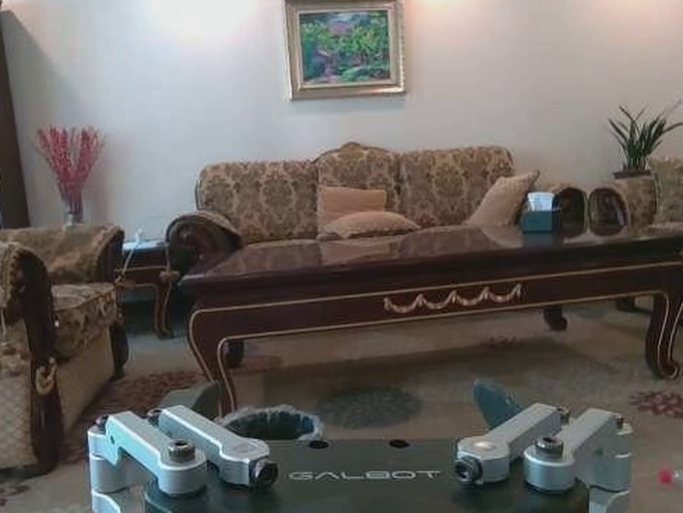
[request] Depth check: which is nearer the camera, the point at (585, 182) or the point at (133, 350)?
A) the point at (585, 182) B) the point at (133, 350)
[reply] B) the point at (133, 350)
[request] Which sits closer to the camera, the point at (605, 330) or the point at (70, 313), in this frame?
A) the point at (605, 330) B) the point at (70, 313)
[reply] B) the point at (70, 313)
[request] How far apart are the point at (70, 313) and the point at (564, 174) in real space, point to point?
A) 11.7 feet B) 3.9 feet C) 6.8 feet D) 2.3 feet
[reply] A) 11.7 feet
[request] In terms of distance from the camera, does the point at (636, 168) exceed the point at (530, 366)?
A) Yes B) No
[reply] A) Yes
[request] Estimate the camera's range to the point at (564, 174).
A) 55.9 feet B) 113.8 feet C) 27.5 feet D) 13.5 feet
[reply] D) 13.5 feet
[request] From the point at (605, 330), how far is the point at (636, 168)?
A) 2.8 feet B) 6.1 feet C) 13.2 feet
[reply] B) 6.1 feet
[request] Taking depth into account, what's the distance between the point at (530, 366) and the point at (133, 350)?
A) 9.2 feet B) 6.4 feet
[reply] B) 6.4 feet
